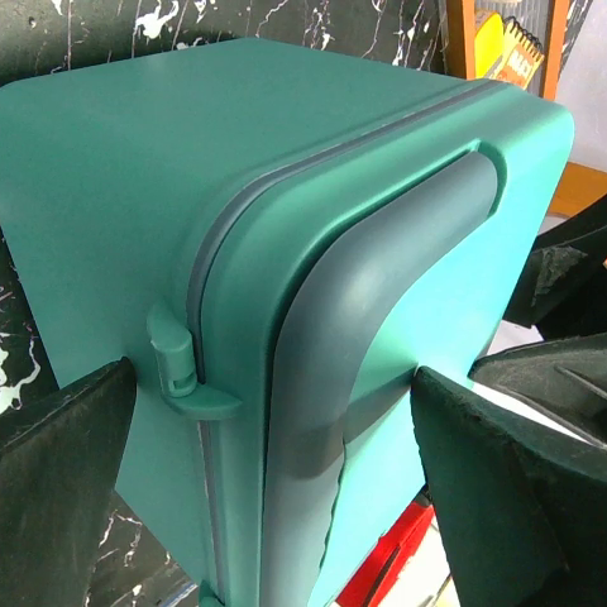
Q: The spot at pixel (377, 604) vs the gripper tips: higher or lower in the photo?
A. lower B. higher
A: A
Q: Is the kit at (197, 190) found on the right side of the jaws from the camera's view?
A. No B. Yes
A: A
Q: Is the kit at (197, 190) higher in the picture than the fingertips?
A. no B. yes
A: B
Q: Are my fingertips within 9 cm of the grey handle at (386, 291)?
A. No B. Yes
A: B
